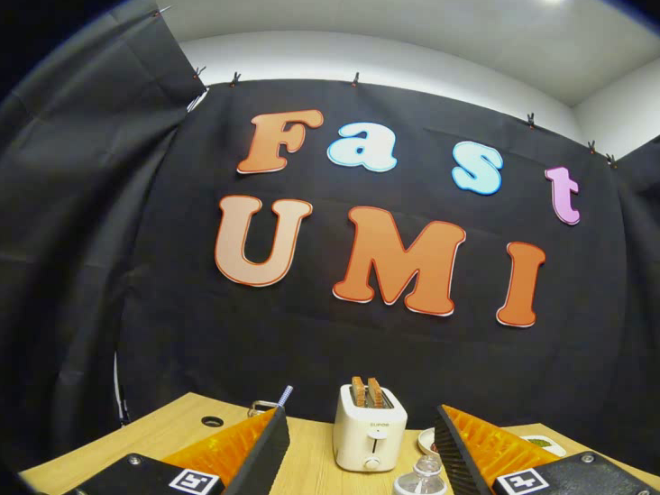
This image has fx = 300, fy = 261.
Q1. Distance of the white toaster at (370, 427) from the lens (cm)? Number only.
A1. 39.2

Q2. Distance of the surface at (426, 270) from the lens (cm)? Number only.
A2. 77.2

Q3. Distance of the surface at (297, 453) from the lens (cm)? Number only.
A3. 44.1

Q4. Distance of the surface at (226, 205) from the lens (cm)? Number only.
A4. 87.2

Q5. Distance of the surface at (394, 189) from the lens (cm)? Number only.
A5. 86.0

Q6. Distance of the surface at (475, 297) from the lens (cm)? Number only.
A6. 75.3

